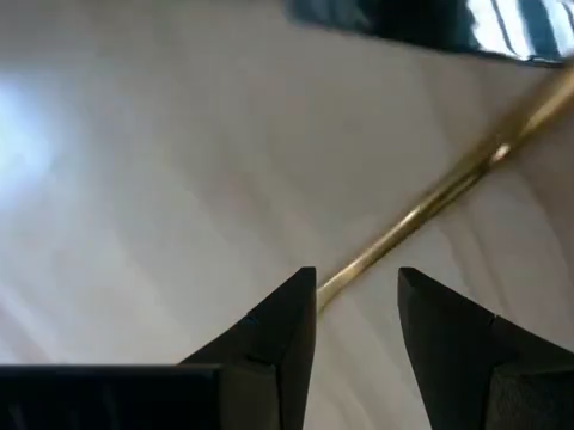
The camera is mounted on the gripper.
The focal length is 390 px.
| fingertip line-up move for the thin yellow utensil at <466, 167> | 1.2 inches right, 1.2 inches up |
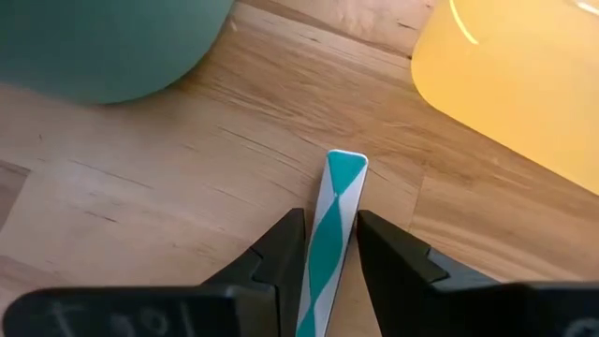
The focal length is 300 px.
| fingertip line-up move for the teal-and-white handle at <334, 200> | 0.0 inches left, 0.3 inches up |
